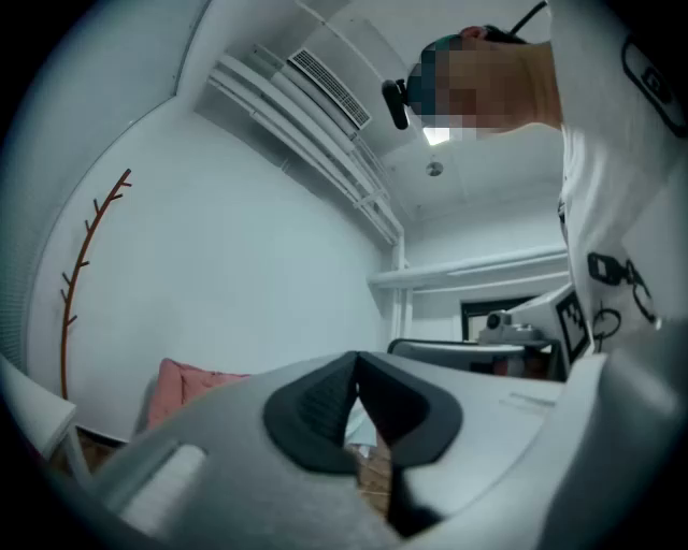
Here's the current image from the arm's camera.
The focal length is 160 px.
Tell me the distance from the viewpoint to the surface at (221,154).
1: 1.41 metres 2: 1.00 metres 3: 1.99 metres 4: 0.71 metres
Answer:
2
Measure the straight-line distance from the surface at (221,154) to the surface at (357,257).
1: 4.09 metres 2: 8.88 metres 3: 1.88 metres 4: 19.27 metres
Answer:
3
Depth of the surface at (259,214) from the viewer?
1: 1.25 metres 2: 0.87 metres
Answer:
1
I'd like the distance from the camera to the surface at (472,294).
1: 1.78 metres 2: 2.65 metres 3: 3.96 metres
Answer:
1
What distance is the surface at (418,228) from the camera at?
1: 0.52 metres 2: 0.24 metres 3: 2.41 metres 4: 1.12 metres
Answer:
3
